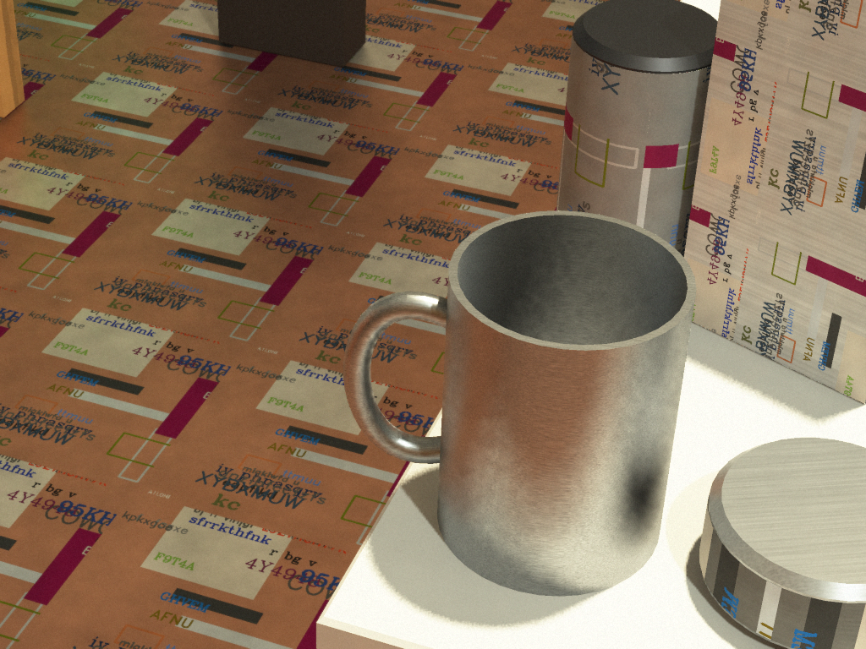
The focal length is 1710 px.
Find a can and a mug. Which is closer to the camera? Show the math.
Can: at (636, 113), depth ~ 70.2 cm
Mug: at (545, 411), depth ~ 56.5 cm
Depths: 56.5 < 70.2
Closer to the camera: mug
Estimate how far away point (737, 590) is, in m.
0.59
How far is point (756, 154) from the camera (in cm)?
68.9
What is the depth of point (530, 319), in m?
0.64
